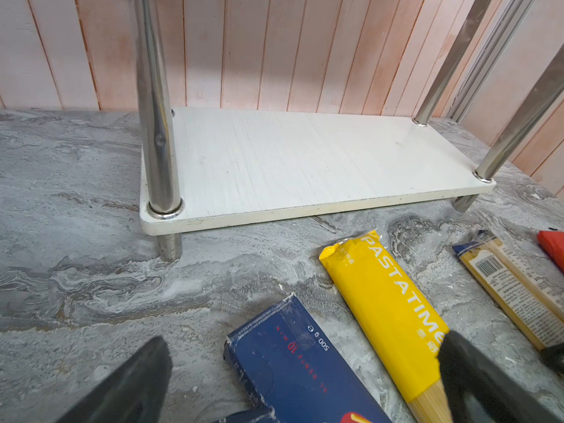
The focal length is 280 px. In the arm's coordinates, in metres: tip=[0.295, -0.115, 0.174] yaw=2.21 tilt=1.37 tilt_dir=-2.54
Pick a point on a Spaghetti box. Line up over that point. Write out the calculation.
Spaghetti box: pixel (296, 375)
Going straight down, the gripper lands: below the image
Error right in the image ~ 0.022 m
Error up in the image ~ 0.038 m
Image right, in the arm's axes = (cos(yaw), sin(yaw)) = (cos(2.21), sin(2.21)) = (-0.597, 0.803)
Image up, in the arm's axes = (-sin(yaw), cos(yaw)) = (-0.803, -0.597)
Move = error right * image right + error up * image up = 0.022 * (-0.597, 0.803) + 0.038 * (-0.803, -0.597) = (-0.044, -0.005) m
New position = tip + move = (0.295, -0.115) + (-0.044, -0.005) = (0.251, -0.120) m
Length of the move = sqrt((-0.044)**2 + (-0.005)**2) = 0.044 m
Lined up before moving (within 0.02 m)? 0.044 >= 0.02, so no
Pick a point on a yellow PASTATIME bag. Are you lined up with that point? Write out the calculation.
Yellow PASTATIME bag: pixel (403, 326)
Going straight down, the gripper lands: below the image
Error right in the image ~ 0.129 m
Error up in the image ~ 0.090 m
Image right, in the arm's axes = (cos(yaw), sin(yaw)) = (cos(2.21), sin(2.21)) = (-0.597, 0.803)
Image up, in the arm's axes = (-sin(yaw), cos(yaw)) = (-0.803, -0.597)
Move = error right * image right + error up * image up = 0.129 * (-0.597, 0.803) + 0.090 * (-0.803, -0.597) = (-0.149, 0.050) m
New position = tip + move = (0.295, -0.115) + (-0.149, 0.050) = (0.146, -0.065) m
Length of the move = sqrt((-0.149)**2 + 0.050**2) = 0.157 m
Lined up (within 0.02 m)? 0.157 >= 0.02, so no
